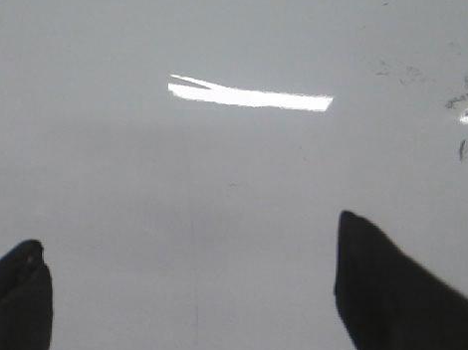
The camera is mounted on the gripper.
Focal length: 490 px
the glossy pale grey whiteboard @ x=182, y=214 depth value: 34.9 cm
the glossy pale grey whiteboard @ x=182, y=214 lateral offset: left by 0.8 cm
